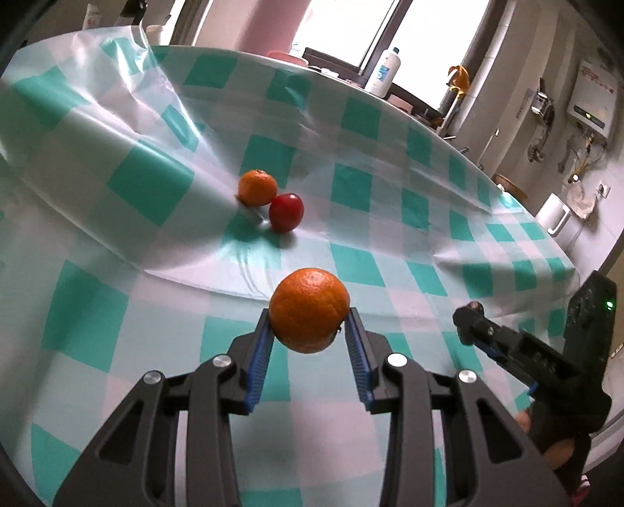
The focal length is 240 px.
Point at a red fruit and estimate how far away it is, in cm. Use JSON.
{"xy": [286, 213], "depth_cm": 23.3}
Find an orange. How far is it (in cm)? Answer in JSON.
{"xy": [309, 310], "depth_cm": 9.8}
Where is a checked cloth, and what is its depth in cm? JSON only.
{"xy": [156, 296], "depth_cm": 13.9}
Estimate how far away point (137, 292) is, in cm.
13.3
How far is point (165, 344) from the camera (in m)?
0.121
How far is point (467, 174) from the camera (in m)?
0.397
